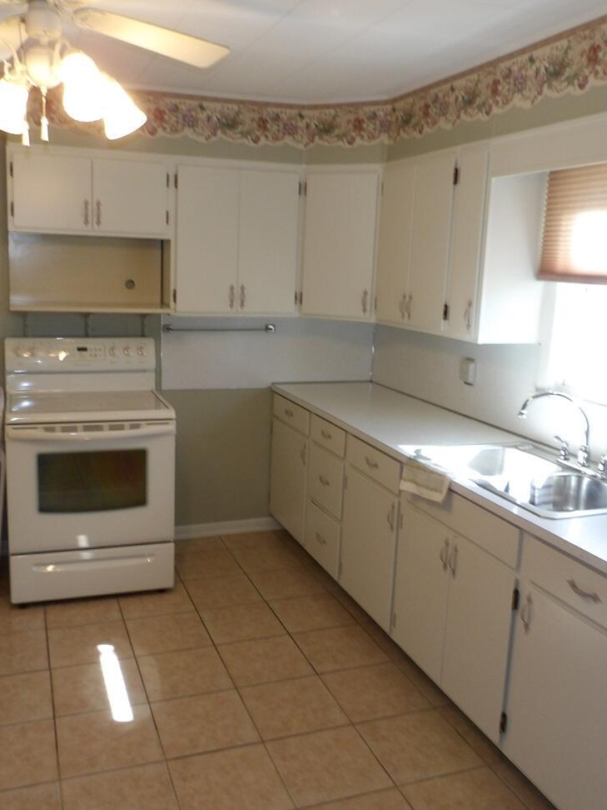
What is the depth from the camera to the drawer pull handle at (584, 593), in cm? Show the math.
Edge pixels: (567, 583), (601, 602)
Physical size across the line of sight ≈ 10.7 cm
Apparent size = √((601 − 567)² + (602 − 583)²) = 39 px
Focal length ≈ 710 px
Distance = focal length × physical size ÷ apparent size = 710 × 10.7 ÷ 39 = 194.8 cm
